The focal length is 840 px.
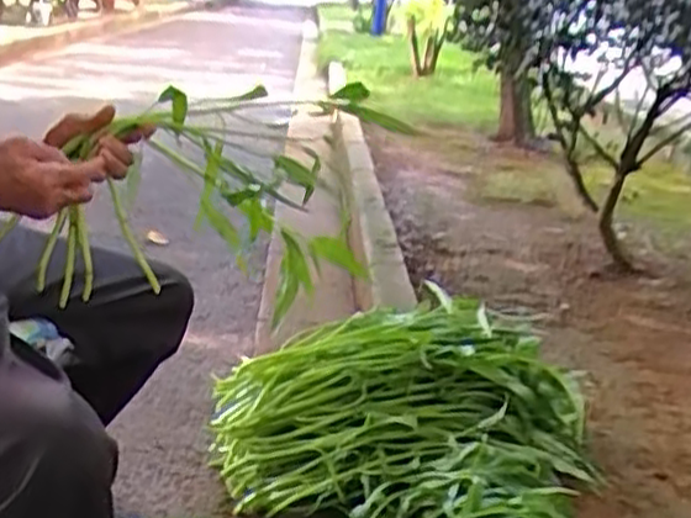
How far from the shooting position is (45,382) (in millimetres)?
665

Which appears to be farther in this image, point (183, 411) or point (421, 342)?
point (183, 411)

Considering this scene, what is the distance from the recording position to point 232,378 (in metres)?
1.302

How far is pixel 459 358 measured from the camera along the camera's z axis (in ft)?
3.987

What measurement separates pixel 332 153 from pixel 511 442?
1.436 metres

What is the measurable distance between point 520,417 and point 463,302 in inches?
8.42

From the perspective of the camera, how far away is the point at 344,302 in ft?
6.800

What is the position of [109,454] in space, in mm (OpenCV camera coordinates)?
(-179, 148, 630)

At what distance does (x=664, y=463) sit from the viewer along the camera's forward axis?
137.2 centimetres

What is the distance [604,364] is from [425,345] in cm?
63.1

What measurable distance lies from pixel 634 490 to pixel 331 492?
0.459m

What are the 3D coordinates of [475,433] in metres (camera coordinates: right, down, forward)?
(0.178, 0.239, 1.162)

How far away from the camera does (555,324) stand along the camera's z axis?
71.30 inches

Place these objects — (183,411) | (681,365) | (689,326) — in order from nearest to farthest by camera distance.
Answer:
(183,411) → (681,365) → (689,326)

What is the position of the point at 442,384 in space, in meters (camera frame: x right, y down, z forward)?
(0.138, 0.179, 1.214)

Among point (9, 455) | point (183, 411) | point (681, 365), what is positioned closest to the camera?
point (9, 455)

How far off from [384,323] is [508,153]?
61.62 inches

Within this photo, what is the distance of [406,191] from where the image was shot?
99.88 inches

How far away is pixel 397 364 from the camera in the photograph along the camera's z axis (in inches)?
48.48

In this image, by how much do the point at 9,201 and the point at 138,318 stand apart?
1.202ft

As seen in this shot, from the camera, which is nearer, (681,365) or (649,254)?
(681,365)

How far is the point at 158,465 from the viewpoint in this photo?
1305 mm

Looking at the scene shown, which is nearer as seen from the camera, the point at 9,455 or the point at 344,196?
the point at 9,455
